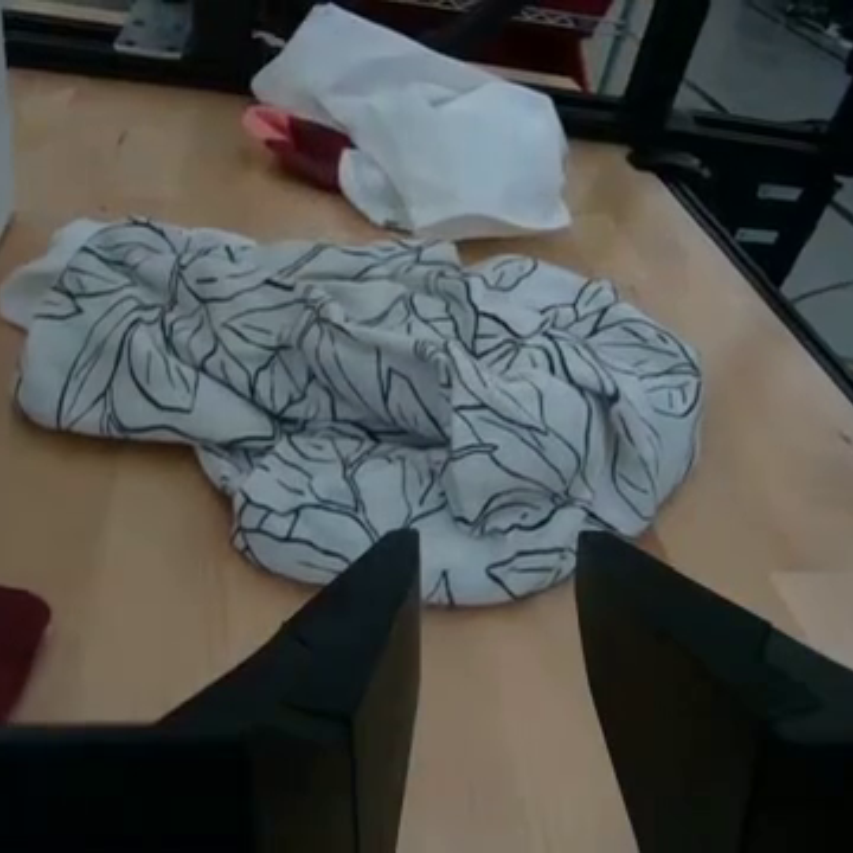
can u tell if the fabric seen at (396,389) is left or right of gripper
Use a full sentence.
Relative to my fingers, the fabric seen at (396,389) is on my left.

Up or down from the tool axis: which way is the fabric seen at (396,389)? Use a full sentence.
To aim directly at the fabric seen at (396,389), the end effector must shift, in its own frame, down.

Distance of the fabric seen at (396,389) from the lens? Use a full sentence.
The camera is separated from the fabric seen at (396,389) by 290mm.

